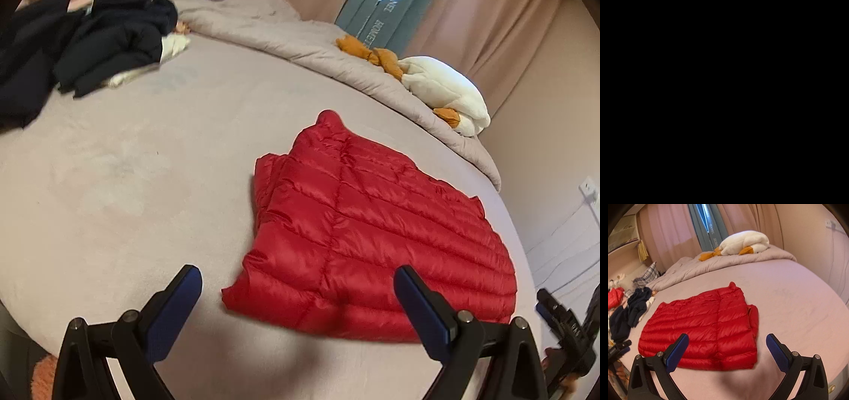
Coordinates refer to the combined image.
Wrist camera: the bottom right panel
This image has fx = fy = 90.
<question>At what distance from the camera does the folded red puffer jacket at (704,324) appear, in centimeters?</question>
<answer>19.3</answer>
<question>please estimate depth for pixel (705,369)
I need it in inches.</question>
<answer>6.4</answer>
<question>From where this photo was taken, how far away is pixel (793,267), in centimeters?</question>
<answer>46.0</answer>
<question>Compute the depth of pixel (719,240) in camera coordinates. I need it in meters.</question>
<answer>1.122</answer>
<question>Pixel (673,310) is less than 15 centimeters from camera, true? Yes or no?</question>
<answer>No</answer>
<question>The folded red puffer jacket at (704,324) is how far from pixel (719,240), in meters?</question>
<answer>1.398</answer>
